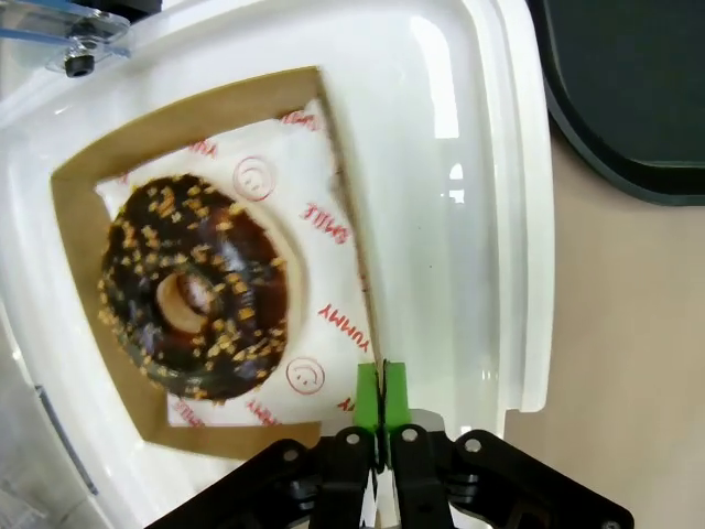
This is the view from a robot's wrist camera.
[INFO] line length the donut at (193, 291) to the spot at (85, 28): 11.2 cm.
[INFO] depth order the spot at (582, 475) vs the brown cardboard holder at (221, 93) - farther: The spot at (582, 475).
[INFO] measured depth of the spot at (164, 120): 13.7 cm.
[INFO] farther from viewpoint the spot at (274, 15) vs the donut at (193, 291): The donut at (193, 291).
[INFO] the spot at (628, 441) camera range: 16.2 cm.
